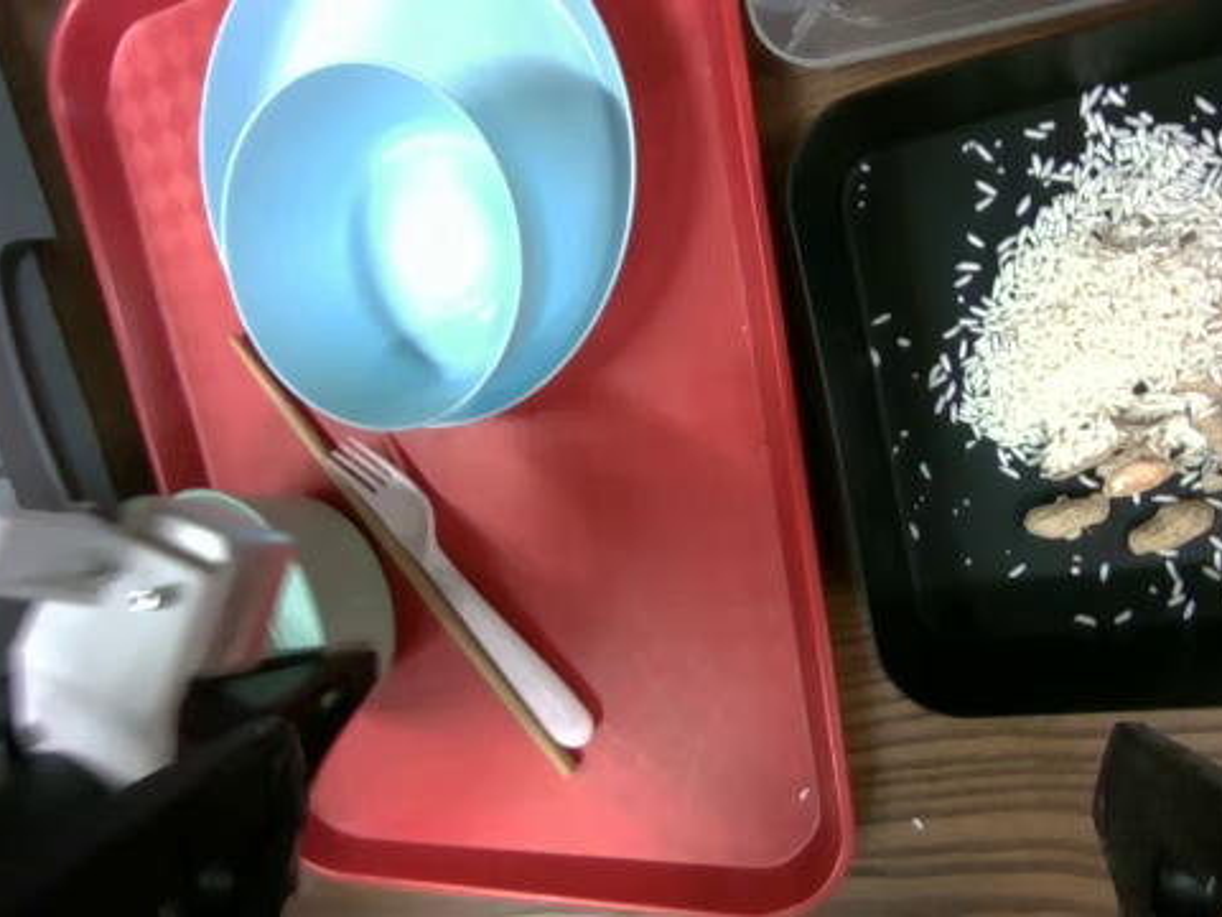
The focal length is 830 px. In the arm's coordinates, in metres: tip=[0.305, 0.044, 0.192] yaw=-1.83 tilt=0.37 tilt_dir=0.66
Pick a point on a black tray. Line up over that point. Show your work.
Black tray: at (989, 653)
Going straight down, the gripper lands at: (869, 451)
Error right in the picture ≈ 0.043 m
Error up in the picture ≈ -0.069 m
Picture right, in the arm's axes = (cos(yaw), sin(yaw)) = (cos(-1.83), sin(-1.83)) = (-0.256, -0.967)
Picture up, in the arm's axes = (-sin(yaw), cos(yaw)) = (0.967, -0.256)
Move = error right · picture right + error up · picture up = 0.043 · (-0.256, -0.967) + (-0.069) · (0.967, -0.256) = (-0.078, -0.024) m
Goal = tip + move = (0.305, 0.044) + (-0.078, -0.024) = (0.227, 0.020) m
Distance to move = √((-0.078)² + (-0.024)²) = 0.082 m
Lined up to begin with (within 0.02 m)? 0.082 ≥ 0.02, so no
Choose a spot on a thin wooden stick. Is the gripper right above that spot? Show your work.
Thin wooden stick: at (546, 742)
Going straight down, the gripper lands at: (869, 451)
Error right in the picture ≈ -0.129 m
Error up in the picture ≈ -0.135 m
Picture right, in the arm's axes = (cos(yaw), sin(yaw)) = (cos(-1.83), sin(-1.83)) = (-0.256, -0.967)
Picture up, in the arm's axes = (-sin(yaw), cos(yaw)) = (0.967, -0.256)
Move = error right · picture right + error up · picture up = -0.129 · (-0.256, -0.967) + (-0.135) · (0.967, -0.256) = (-0.098, 0.159) m
Goal = tip + move = (0.305, 0.044) + (-0.098, 0.159) = (0.207, 0.203) m
Distance to move = √((-0.098)² + 0.159²) = 0.187 m
Lined up (within 0.02 m)? 0.187 ≥ 0.02, so no
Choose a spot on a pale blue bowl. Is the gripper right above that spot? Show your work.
Pale blue bowl: at (370, 233)
Going straight down, the gripper lands at: (869, 451)
Error right in the picture ≈ -0.198 m
Error up in the picture ≈ 0.073 m
Picture right, in the arm's axes = (cos(yaw), sin(yaw)) = (cos(-1.83), sin(-1.83)) = (-0.256, -0.967)
Picture up, in the arm's axes = (-sin(yaw), cos(yaw)) = (0.967, -0.256)
Move = error right · picture right + error up · picture up = -0.198 · (-0.256, -0.967) + 0.073 · (0.967, -0.256) = (0.121, 0.173) m
Goal = tip + move = (0.305, 0.044) + (0.121, 0.173) = (0.426, 0.217) m
Distance to move = √(0.121² + 0.173²) = 0.211 m
Lined up (within 0.02 m)? 0.211 ≥ 0.02, so no
